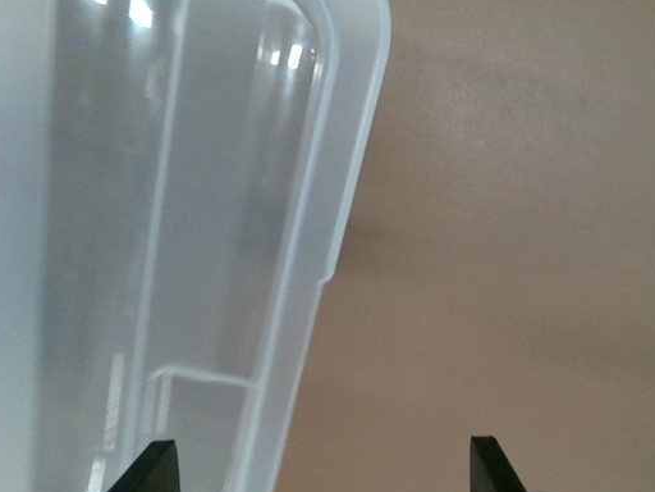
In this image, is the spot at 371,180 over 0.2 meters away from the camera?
Yes
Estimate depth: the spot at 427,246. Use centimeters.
34 centimeters
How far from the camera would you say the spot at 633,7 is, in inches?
11 inches
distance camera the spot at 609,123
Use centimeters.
31 centimeters
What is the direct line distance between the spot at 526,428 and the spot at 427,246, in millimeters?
170 millimeters
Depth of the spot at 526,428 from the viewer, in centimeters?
37 centimeters
